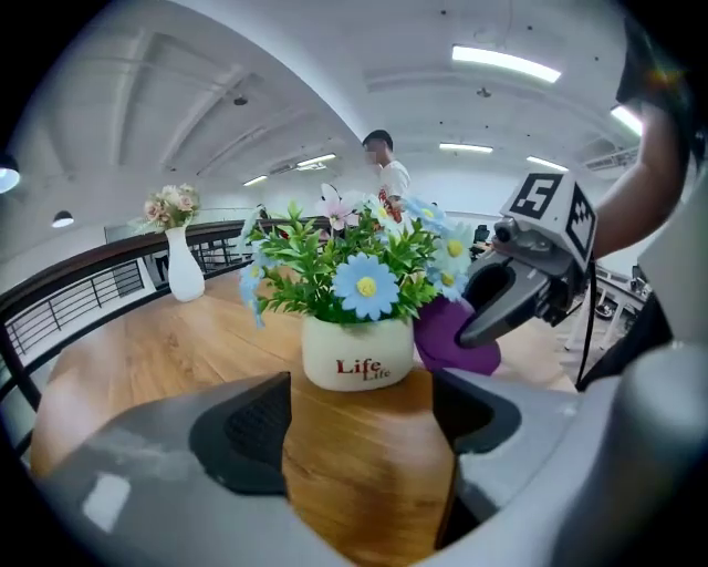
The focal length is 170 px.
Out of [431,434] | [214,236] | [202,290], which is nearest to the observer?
[431,434]

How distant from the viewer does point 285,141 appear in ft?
10.000

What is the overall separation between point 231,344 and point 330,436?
7.82 inches

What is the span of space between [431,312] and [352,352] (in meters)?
0.080

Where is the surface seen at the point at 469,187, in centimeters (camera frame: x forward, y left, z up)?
(363.1, -299.8, 268.1)

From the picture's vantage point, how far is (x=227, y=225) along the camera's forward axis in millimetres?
673

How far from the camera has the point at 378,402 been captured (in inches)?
5.53

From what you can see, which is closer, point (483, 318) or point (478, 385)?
point (478, 385)

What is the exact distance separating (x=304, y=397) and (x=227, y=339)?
0.574ft

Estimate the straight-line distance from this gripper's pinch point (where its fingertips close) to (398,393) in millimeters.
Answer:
73

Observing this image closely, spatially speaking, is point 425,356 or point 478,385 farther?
point 425,356

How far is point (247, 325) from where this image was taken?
0.264 m

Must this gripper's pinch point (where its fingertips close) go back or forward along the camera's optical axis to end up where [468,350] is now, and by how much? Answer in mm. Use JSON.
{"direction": "forward", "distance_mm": 28}

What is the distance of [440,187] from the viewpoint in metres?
3.877

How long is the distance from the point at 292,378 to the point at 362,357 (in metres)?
0.094

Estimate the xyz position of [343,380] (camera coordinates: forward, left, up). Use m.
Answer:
(0.139, 0.013, -0.085)

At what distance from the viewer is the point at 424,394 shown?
14.4 centimetres

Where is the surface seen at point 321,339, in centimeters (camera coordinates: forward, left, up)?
(13.3, 3.1, -4.4)

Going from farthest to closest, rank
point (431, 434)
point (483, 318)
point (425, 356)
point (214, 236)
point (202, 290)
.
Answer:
1. point (214, 236)
2. point (202, 290)
3. point (425, 356)
4. point (483, 318)
5. point (431, 434)

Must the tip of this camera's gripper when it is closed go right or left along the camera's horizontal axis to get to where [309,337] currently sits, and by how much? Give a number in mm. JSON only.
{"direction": "left", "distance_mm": 51}

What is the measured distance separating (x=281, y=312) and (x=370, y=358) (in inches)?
9.40

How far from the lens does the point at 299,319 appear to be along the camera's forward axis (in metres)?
0.289

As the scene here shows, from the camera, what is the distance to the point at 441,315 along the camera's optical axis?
14.2 cm

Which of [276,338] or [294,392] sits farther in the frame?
[276,338]

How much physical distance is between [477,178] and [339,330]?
548.5cm

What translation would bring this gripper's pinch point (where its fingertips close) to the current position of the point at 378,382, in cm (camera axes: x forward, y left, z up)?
(3.4, -1.1, -3.6)

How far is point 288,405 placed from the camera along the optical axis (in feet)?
0.239
